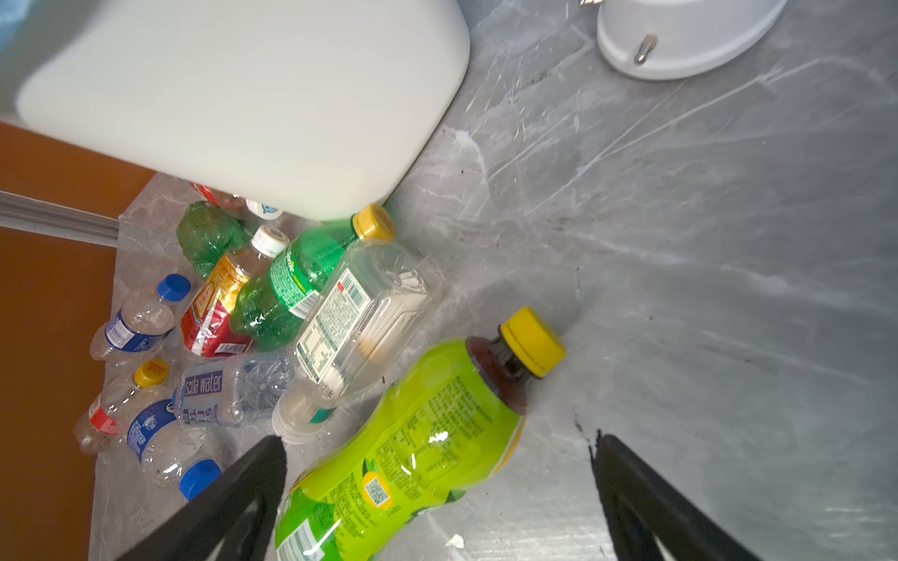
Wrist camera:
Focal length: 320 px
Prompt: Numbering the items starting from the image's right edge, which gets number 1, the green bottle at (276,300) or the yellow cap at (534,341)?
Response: The yellow cap

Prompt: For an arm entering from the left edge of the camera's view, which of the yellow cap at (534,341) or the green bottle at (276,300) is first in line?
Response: The green bottle

